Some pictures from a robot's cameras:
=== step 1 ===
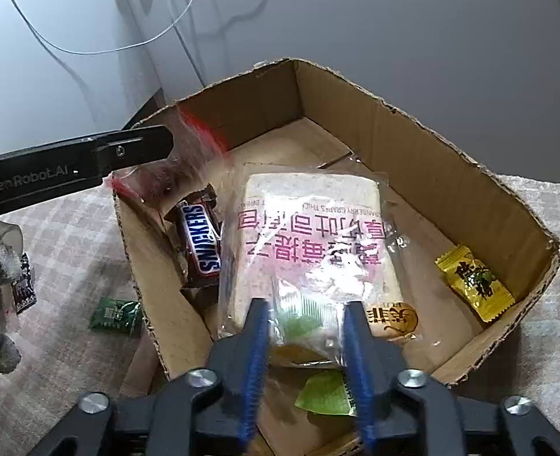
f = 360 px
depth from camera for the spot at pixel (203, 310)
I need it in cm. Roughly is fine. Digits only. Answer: 21
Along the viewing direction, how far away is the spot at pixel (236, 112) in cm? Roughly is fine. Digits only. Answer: 29
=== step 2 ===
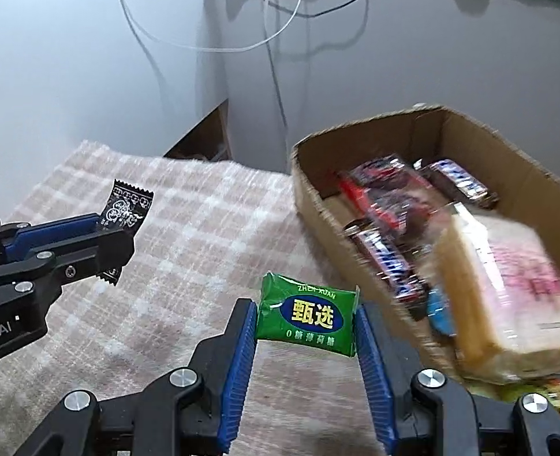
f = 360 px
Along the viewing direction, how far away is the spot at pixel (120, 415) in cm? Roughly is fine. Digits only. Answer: 7
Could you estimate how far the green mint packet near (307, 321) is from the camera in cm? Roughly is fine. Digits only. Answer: 12
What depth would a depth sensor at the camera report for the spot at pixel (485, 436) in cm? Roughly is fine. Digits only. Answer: 6
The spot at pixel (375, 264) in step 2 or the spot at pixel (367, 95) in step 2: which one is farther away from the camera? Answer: spot at pixel (367, 95) in step 2
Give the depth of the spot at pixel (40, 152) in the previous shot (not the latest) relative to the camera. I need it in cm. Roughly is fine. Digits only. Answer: 11
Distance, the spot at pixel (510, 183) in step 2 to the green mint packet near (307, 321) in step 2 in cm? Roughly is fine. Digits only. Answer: 23
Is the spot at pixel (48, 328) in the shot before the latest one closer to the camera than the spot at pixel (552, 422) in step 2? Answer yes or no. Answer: No
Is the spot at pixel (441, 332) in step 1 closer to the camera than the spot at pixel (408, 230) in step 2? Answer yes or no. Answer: Yes
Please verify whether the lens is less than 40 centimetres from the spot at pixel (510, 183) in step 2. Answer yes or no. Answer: Yes
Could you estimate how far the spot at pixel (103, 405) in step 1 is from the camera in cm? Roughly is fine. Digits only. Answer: 7
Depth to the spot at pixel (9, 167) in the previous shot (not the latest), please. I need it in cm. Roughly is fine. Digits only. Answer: 10
